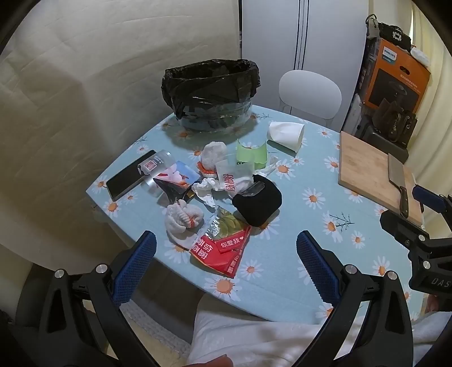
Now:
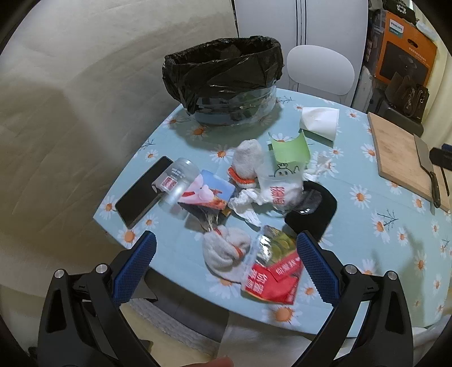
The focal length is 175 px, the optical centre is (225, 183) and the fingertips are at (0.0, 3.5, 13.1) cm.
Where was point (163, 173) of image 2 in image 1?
[147, 158]
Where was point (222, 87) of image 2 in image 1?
[202, 99]
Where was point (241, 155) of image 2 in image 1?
[207, 151]
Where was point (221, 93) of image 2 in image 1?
[201, 103]
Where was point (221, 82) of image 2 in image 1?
[201, 94]
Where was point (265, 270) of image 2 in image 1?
[211, 242]
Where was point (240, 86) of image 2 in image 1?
[216, 99]
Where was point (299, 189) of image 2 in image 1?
[249, 181]
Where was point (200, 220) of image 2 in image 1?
[169, 198]
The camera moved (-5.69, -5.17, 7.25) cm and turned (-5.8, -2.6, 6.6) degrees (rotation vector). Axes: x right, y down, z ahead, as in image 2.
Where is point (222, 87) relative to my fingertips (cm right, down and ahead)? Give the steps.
In image 1: (202, 99)
Lens distortion: too large to triangulate
Depth ≈ 27.6 cm
Right of the camera ≈ -0.6 cm
Down from the camera ≈ -17.2 cm
From the fingertips = (right, down, depth) - fingertips = (-0.6, -17.2, 27.6) - (0.0, 3.5, 13.1) = (-0.6, -20.7, 14.5) cm
If I closed now, would that point be between the fingertips? no
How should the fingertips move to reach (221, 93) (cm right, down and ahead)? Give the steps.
In image 1: (201, 103)
Lens distortion: too large to triangulate
Depth ≈ 29.1 cm
Right of the camera ≈ -0.7 cm
Down from the camera ≈ -16.8 cm
From the fingertips = (right, down, depth) - fingertips = (-0.7, -16.8, 29.1) - (0.0, 3.5, 13.1) = (-0.7, -20.3, 16.0) cm
If I closed now, would that point be between the fingertips? no
